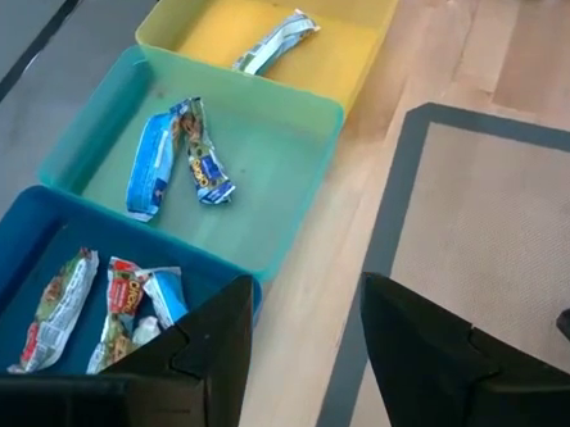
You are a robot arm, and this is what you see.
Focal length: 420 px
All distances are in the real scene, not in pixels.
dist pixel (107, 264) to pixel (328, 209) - 22.9 cm.
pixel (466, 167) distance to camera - 43.9 cm.
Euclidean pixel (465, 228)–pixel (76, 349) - 38.6 cm.
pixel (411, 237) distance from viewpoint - 41.1 cm.
